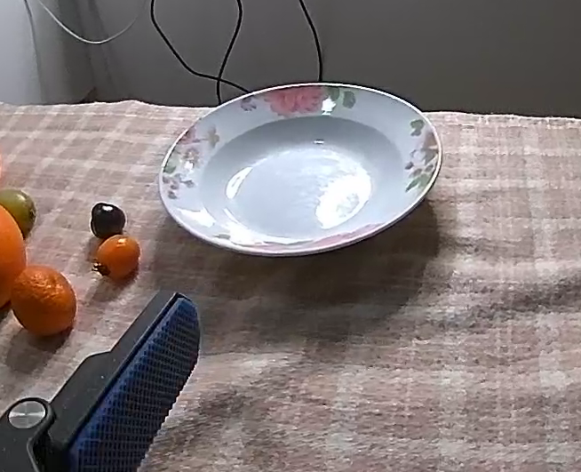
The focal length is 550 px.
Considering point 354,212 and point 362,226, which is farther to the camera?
point 354,212

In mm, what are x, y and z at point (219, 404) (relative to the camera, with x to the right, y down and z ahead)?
(-35, 79, 248)

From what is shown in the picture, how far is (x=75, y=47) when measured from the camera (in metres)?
0.774

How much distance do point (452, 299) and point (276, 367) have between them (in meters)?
0.097

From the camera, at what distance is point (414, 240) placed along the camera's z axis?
314 millimetres

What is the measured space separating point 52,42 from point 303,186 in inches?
22.29

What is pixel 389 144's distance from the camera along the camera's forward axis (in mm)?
358

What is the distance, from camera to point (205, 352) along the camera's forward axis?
27.9 centimetres

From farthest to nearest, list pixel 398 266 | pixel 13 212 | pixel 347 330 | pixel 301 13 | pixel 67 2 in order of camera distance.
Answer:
pixel 67 2 → pixel 301 13 → pixel 13 212 → pixel 398 266 → pixel 347 330

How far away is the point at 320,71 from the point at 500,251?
489mm

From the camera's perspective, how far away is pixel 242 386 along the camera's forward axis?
0.254 m

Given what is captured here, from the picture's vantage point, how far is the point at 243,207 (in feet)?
1.148

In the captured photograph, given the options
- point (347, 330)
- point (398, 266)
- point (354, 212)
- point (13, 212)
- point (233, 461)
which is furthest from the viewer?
point (13, 212)

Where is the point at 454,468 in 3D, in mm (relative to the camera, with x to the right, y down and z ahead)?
(62, 99, 208)

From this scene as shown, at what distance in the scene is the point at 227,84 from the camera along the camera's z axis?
0.752 m

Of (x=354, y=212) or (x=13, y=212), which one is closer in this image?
(x=354, y=212)

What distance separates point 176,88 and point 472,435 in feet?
2.276

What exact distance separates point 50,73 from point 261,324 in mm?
622

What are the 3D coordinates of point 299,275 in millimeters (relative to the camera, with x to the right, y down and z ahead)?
(5, 22, 307)

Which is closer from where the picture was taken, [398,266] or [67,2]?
[398,266]

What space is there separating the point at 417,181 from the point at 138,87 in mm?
615

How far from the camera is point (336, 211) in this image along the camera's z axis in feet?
1.101

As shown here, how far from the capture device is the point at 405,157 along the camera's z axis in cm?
34.0
